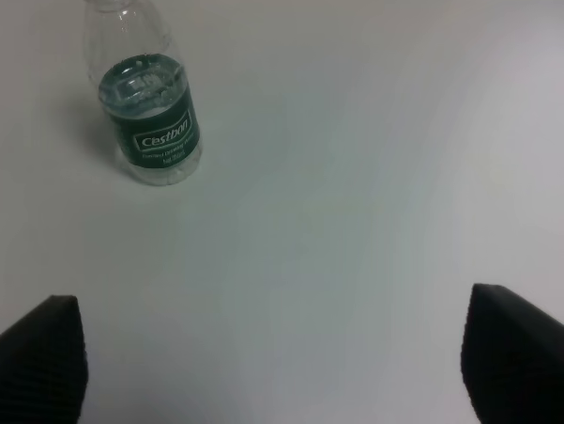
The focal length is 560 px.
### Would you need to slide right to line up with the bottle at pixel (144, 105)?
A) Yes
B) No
B) No

